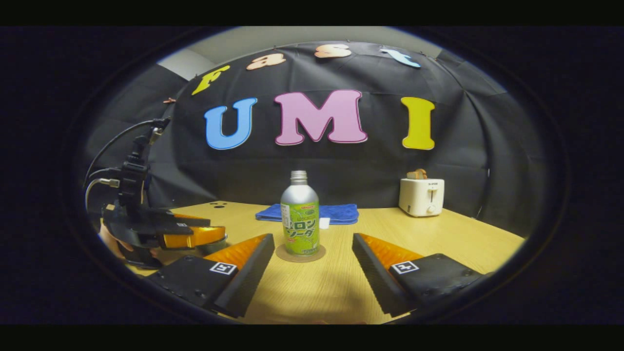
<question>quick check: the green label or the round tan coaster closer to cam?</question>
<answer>the green label</answer>
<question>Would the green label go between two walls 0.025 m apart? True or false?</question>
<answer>false</answer>
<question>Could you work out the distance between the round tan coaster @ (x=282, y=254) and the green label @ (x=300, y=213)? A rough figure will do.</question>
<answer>0.12 m</answer>
